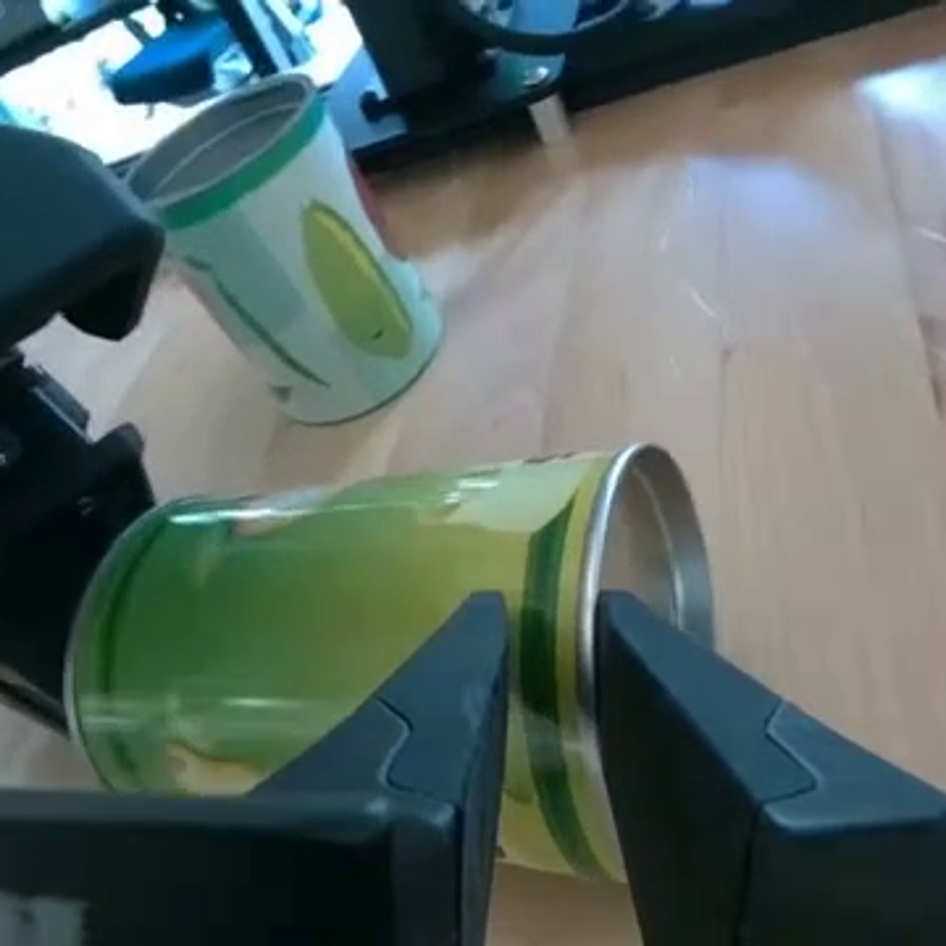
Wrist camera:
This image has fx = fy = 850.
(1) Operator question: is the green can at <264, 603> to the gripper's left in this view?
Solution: Yes.
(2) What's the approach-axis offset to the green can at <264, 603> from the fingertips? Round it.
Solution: 2 centimetres.
